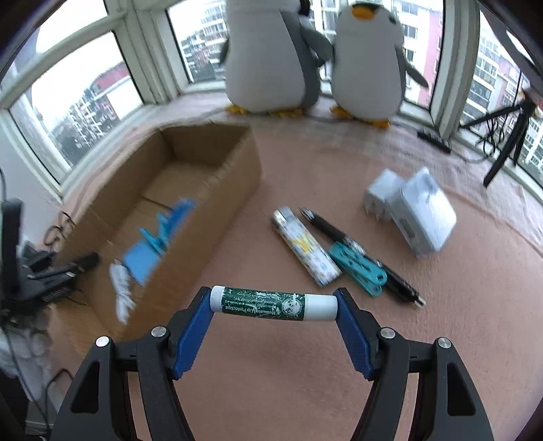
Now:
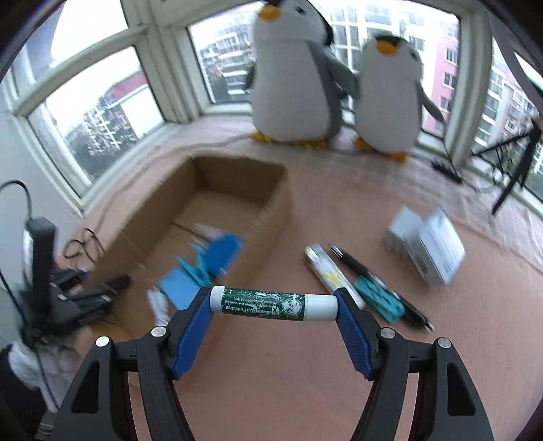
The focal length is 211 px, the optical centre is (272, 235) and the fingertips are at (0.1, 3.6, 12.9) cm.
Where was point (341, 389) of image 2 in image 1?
[316, 375]
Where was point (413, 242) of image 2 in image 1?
[397, 205]
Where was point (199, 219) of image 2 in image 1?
[166, 191]
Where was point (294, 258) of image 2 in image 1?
[262, 224]
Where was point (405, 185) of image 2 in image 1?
[387, 150]
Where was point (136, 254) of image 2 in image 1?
[103, 229]
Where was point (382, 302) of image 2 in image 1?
[361, 270]
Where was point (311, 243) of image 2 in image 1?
[280, 207]
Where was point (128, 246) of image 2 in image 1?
[95, 222]
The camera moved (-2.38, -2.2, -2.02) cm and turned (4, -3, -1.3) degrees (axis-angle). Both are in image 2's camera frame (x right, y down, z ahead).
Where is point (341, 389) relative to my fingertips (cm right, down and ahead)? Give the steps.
In image 1: (316, 375)
Lens distortion: too large to triangulate
Depth ≈ 14.2 cm
Right of the camera ≈ 6.1 cm
Down from the camera ≈ 13.7 cm
From the fingertips = (right, down, depth) - fingertips = (6.1, 13.7, 14.2) - (0.1, 3.6, 12.9) = (6.0, 10.1, 1.3) cm
Between the fingers? no
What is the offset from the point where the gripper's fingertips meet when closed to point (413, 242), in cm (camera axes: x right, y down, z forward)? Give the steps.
In image 1: (397, 205)
Lens distortion: too large to triangulate
Depth ≈ 17.3 cm
Right of the camera ≈ 13.9 cm
Down from the camera ≈ 0.6 cm
From the fingertips = (right, down, depth) - fingertips = (13.9, 0.6, 17.3) - (0.1, 3.6, 12.9) = (13.8, -3.0, 4.4) cm
Between the fingers? no
